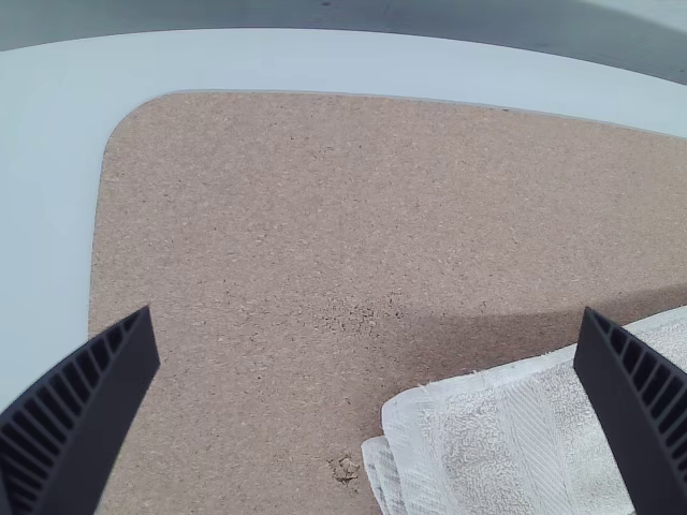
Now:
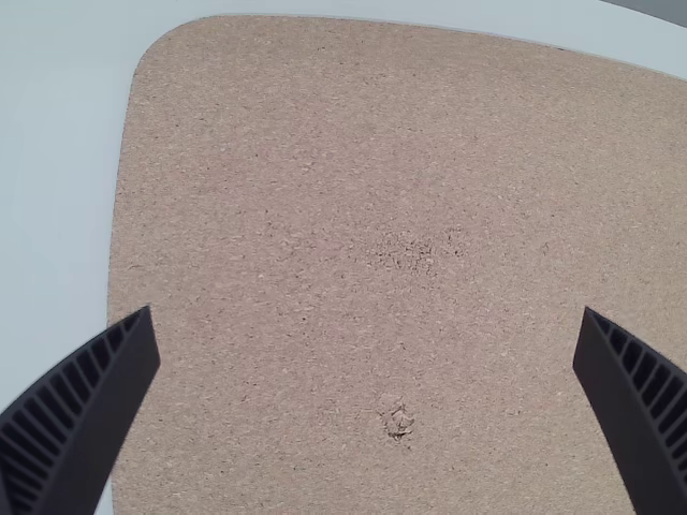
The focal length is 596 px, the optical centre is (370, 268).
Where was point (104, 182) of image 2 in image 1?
[81, 254]
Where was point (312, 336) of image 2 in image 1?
[267, 393]
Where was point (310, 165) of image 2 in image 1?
[263, 237]
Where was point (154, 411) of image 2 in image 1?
[131, 457]
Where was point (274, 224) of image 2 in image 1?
[231, 292]
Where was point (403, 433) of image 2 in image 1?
[350, 478]
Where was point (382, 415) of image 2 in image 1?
[331, 462]
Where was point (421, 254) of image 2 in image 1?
[364, 317]
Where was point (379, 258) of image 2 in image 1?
[325, 321]
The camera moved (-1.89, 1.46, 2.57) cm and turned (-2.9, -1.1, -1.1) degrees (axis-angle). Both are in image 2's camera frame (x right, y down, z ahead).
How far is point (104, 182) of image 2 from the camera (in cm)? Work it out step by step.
Match in image 1: (81, 254)
Lens distortion: too large to triangulate
Estimated depth ≈ 23.1 cm
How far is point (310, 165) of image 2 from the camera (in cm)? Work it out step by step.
Match in image 1: (263, 237)
Lens distortion: small
With the camera's turn undone = (263, 237) rotated by (2.9, 1.1, 1.1) degrees = (275, 205)
Parallax in y = 205 − 165 = 40 px
Pixels from centre = 205 − 268 = -63 px
Depth = (focal length × move down − pixels from centre × move ahead) / parallax = (596 × 1.46 − (-63) × 2.57) / 40 = (870.16 − (-161.91)) / 40 = 1032.07 / 40 = 25.8 cm
